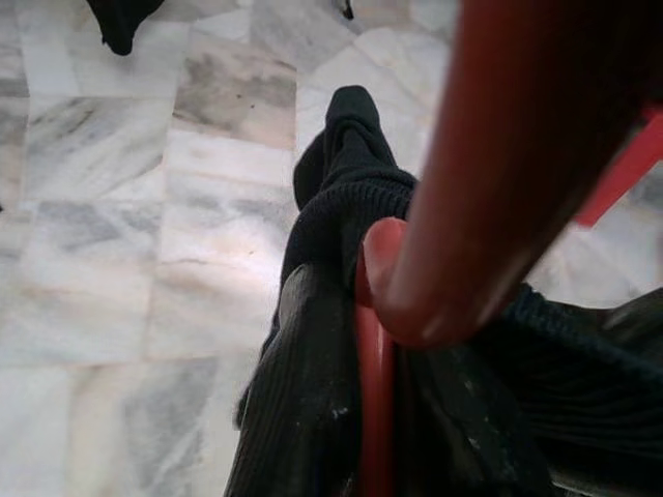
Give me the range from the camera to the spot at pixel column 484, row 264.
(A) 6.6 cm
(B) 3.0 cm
A
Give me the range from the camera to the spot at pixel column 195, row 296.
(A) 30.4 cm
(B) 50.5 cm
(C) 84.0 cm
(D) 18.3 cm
C
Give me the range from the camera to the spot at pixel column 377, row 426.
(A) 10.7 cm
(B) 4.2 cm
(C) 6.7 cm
C
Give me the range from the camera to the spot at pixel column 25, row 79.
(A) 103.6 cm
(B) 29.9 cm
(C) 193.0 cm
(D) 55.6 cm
A
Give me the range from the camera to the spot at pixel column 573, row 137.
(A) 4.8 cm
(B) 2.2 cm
A
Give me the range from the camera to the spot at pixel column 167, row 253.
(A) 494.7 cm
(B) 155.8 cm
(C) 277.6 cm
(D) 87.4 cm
D
